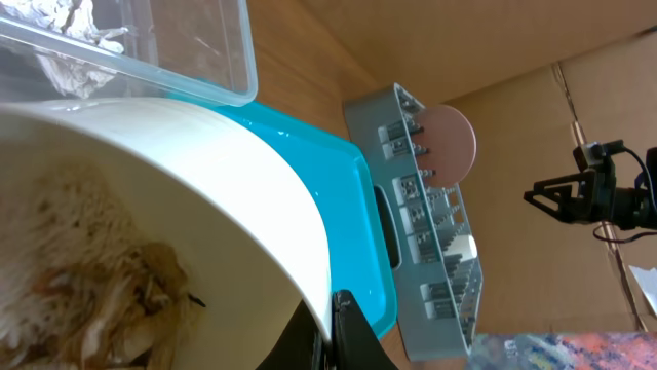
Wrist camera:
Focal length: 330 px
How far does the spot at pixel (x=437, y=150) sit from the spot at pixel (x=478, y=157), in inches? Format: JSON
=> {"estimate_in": 17.4}
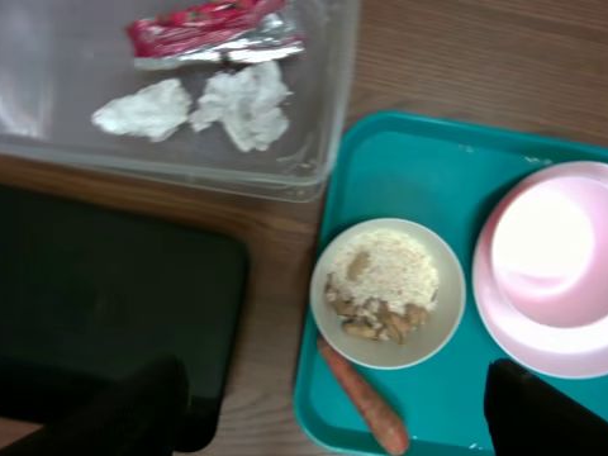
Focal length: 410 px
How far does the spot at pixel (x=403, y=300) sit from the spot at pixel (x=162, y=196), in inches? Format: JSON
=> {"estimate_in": 8.9}
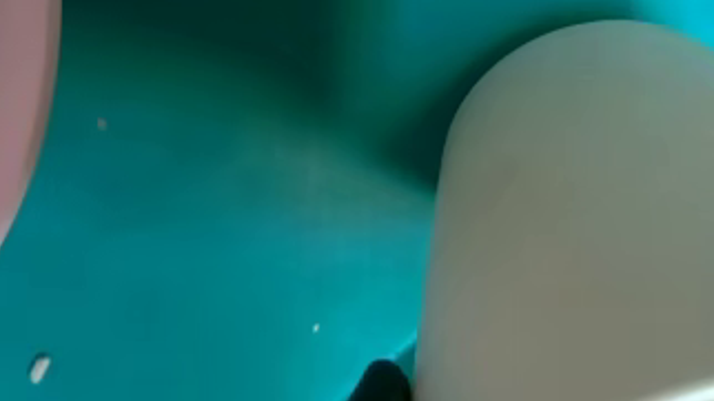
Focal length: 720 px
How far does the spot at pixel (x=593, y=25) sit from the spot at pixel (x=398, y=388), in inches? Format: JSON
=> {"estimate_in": 3.1}
